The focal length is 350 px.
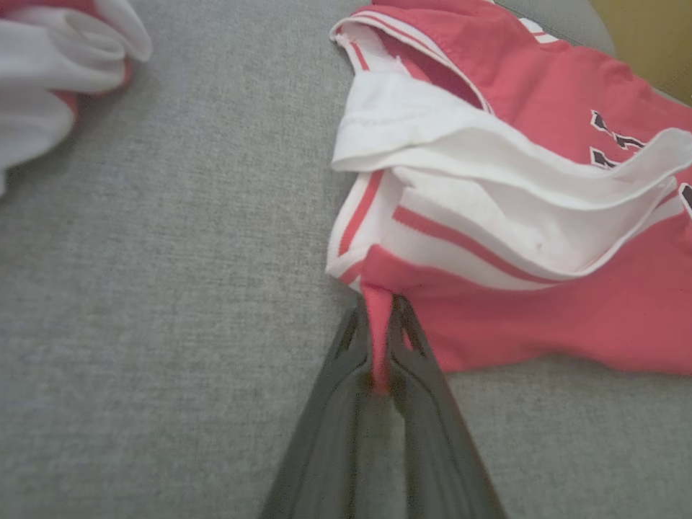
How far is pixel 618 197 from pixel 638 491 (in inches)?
3.97

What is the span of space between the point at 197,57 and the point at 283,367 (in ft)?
0.41

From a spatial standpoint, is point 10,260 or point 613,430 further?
point 613,430

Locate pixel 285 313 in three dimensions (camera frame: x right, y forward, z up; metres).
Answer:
(-0.017, 0.102, -0.015)

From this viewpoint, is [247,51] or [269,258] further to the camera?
[247,51]

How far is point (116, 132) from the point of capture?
0.11m

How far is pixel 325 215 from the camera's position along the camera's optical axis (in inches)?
4.72

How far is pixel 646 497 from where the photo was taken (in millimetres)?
108

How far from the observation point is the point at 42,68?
0.09 metres

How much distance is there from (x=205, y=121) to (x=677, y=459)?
21.0cm

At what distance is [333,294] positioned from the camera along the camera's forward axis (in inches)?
4.25

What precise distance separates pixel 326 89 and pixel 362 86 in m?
0.04

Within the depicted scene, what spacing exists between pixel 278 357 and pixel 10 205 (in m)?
0.08

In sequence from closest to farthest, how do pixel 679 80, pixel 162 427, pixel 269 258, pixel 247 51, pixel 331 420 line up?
pixel 331 420
pixel 162 427
pixel 269 258
pixel 247 51
pixel 679 80

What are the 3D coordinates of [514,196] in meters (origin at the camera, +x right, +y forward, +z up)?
(0.055, 0.112, 0.021)

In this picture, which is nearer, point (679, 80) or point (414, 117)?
point (414, 117)

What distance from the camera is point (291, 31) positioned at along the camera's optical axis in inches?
6.57

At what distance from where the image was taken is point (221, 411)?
8.9cm

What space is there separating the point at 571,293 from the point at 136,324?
5.37 inches

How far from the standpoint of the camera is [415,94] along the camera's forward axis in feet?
0.38

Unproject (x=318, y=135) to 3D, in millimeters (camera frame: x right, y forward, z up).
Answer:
(-11, 136, 48)

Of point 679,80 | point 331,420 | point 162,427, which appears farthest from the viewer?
point 679,80

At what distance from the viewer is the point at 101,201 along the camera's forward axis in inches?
4.06
